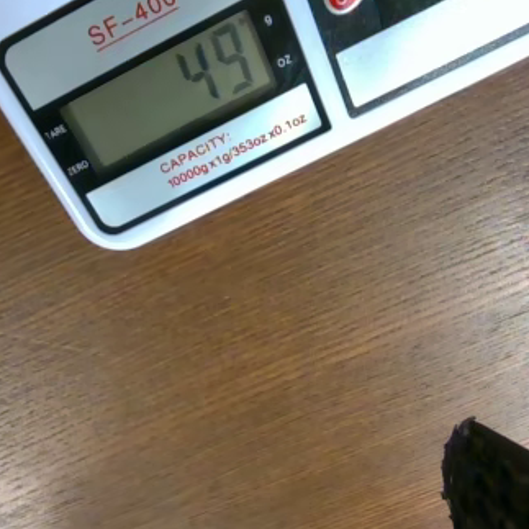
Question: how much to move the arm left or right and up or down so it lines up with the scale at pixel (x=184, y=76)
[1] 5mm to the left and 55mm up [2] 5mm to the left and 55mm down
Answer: 1

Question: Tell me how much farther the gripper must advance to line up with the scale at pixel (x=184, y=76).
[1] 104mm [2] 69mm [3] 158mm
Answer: 2

